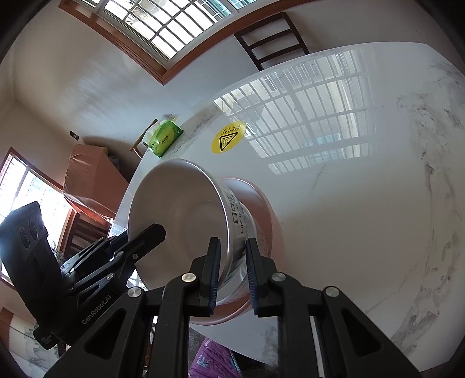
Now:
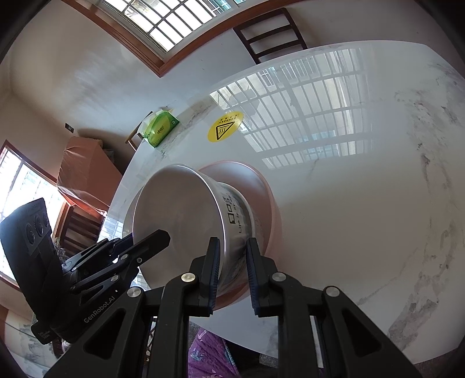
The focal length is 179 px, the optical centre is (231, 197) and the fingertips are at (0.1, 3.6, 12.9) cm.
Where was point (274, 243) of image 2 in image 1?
[275, 253]
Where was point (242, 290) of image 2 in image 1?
[247, 303]
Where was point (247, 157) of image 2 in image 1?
[252, 165]
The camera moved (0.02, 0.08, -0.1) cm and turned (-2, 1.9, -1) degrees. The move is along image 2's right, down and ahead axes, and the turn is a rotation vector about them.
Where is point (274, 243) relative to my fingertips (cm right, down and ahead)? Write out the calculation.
In image 1: (275, 253)
Lens distortion: small
With the camera's turn undone = (275, 253) rotated by (2, -1.9, 1) degrees = (267, 247)
Shift in x = 267 - 274 = -7 px, too small to triangulate
Depth by eye ≈ 13.5 cm
Right of the camera = (x - centre x) × depth / focal length = (274 - 231) × 13.5 / 179 = 3.2 cm
Down from the camera = (y - centre y) × depth / focal length = (243 - 197) × 13.5 / 179 = 3.5 cm
Offset = (right, down, depth) - fingertips = (3.2, 3.5, 13.5) - (0.1, 3.6, 12.9) = (3.1, -0.1, 0.6) cm
Between the fingers? maybe
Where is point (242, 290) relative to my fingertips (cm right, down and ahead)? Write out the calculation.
In image 1: (247, 303)
Lens distortion: too large to triangulate
Depth by eye ≈ 11.8 cm
Right of the camera ≈ 0.8 cm
Down from the camera ≈ 6.8 cm
Offset = (right, down, depth) - fingertips = (0.8, 6.8, 11.8) - (0.1, 3.6, 12.9) = (0.7, 3.2, -1.1) cm
Between the fingers? no
